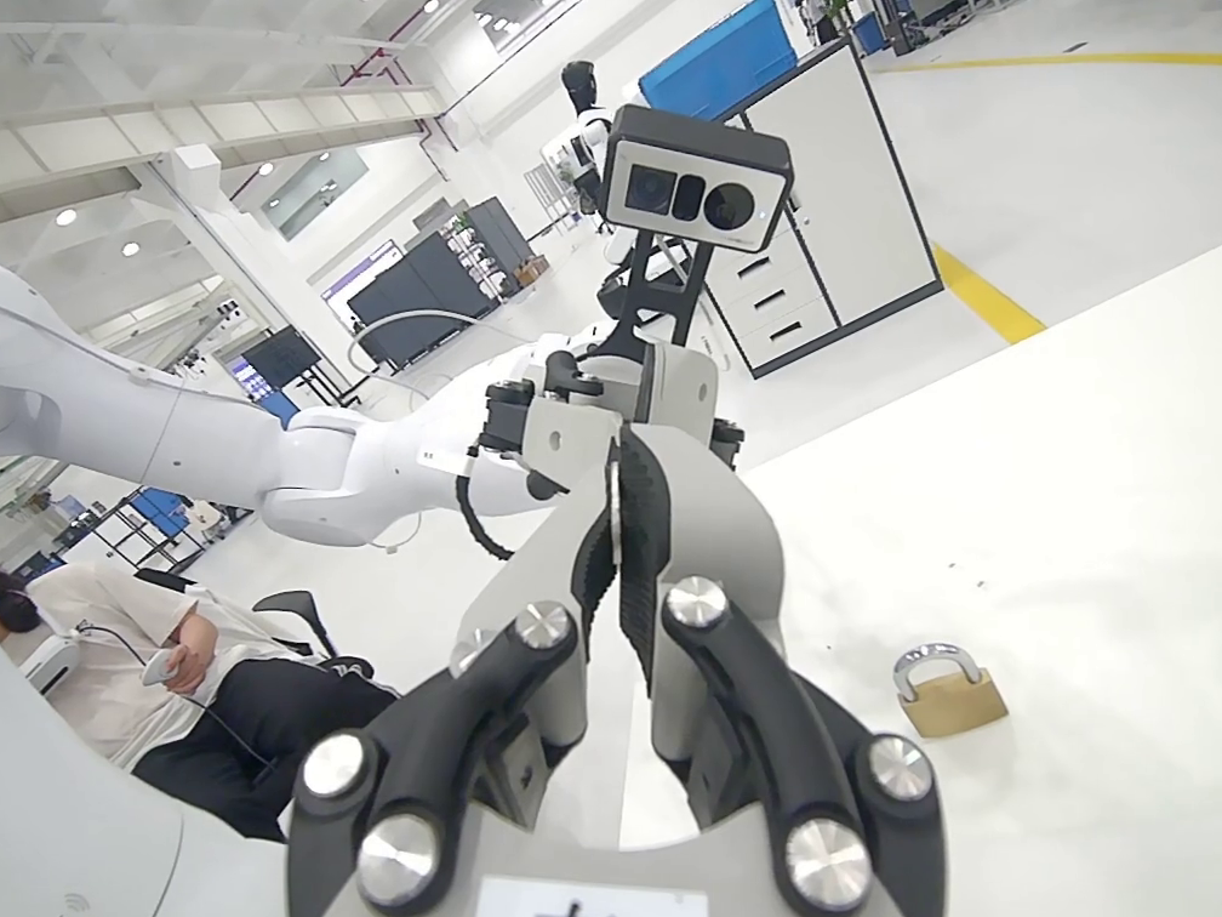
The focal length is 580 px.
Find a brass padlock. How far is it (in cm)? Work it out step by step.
Pixel: (957, 701)
Edge pixels: (903, 710), (983, 670)
Size in the image = sqrt((983 - 903)**2 + (710 - 670)**2) = 89 px
Actual size ~ 4.4 cm
Depth = focal length * actual size / size in the image = 580 * 4.4 / 89 = 28.7 cm
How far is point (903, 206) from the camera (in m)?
2.043
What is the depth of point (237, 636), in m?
1.351
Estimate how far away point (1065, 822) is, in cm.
22.7
